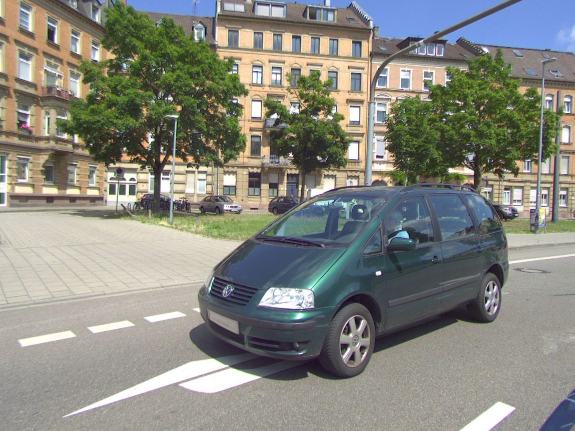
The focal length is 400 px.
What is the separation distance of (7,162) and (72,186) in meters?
6.15

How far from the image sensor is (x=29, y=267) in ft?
24.4

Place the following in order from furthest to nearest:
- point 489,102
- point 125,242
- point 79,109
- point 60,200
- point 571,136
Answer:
point 571,136 → point 60,200 → point 489,102 → point 79,109 → point 125,242

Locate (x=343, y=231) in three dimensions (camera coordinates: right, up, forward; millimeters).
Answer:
(795, -216, 5832)

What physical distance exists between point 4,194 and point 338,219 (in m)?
30.1

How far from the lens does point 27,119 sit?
2878cm

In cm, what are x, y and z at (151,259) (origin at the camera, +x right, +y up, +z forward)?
(-309, -97, 888)

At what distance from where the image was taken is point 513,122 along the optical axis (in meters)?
24.3

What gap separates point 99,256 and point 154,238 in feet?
12.0

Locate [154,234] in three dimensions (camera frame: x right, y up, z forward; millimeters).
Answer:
(-4582, -642, 13440)

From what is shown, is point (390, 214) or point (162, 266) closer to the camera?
point (390, 214)

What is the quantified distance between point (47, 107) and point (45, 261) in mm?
26892

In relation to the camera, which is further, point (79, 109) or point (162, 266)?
point (79, 109)

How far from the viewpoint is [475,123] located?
1153 inches

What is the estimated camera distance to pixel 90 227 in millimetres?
15179

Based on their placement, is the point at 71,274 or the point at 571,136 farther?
the point at 571,136

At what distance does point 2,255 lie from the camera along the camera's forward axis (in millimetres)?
8603

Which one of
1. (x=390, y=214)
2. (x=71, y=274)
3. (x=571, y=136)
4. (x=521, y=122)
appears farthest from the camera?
(x=571, y=136)

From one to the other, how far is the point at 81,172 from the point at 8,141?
7.24m

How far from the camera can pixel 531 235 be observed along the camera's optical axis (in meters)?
19.7

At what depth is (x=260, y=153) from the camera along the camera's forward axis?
39.7 m

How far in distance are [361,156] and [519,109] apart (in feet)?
55.3

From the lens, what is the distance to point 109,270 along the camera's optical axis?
7.68 metres
